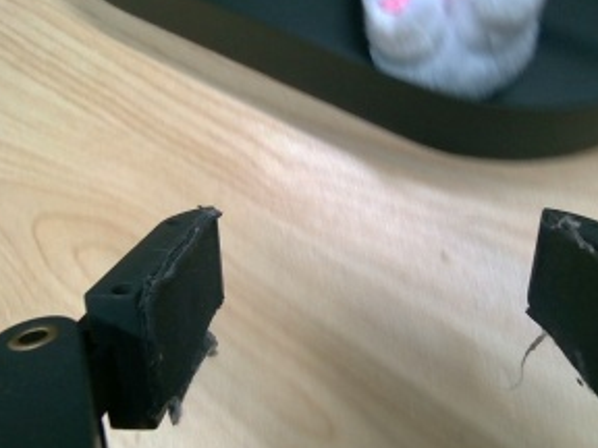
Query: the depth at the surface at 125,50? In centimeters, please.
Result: Approximately 19.8 centimeters.
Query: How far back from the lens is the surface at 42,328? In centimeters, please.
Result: 6.9 centimeters, roughly.
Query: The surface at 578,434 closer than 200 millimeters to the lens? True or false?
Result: True
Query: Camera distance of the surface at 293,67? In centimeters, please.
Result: Maybe 16.4 centimeters.
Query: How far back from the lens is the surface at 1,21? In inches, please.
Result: Roughly 8.6 inches from the viewpoint.
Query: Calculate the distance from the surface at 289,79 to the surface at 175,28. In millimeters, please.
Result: ~59 millimeters
